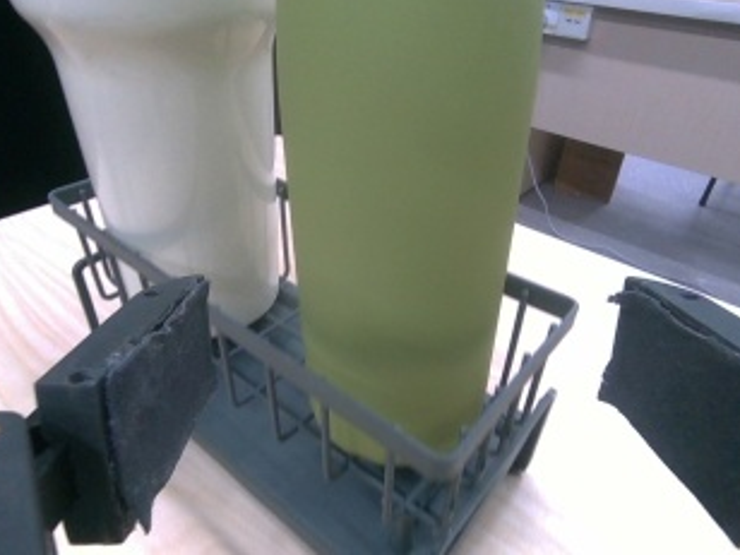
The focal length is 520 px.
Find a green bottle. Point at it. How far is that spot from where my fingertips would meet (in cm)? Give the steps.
Where the fingertips would meet: pixel (402, 306), depth ≈ 11.2 cm
Green bottle: pixel (409, 51), depth ≈ 10.9 cm
Ahead = object depth - fingertip depth = 10.9 - 11.2 = -0.3 cm
Right of the fingertips ≈ 0.1 cm
Down from the fingertips ≈ -5.4 cm
Straight-line distance = √(ahead² + right² + down²) = √((-0.3)² + 0.1² + (-5.4)²) = 5.4 cm
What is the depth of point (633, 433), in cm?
26.9
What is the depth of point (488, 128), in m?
0.121
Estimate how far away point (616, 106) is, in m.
1.526
